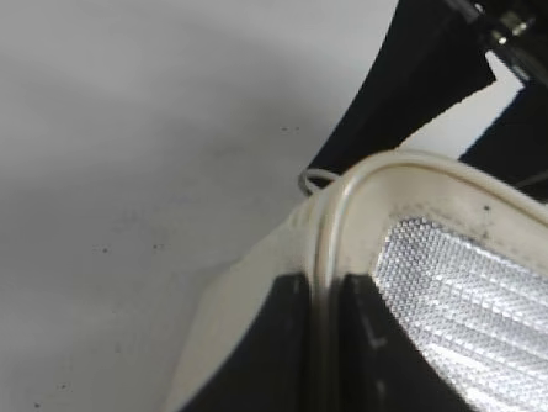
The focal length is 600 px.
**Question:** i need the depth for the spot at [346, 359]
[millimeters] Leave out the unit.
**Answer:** 96

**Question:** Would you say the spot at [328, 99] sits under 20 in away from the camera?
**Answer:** Yes

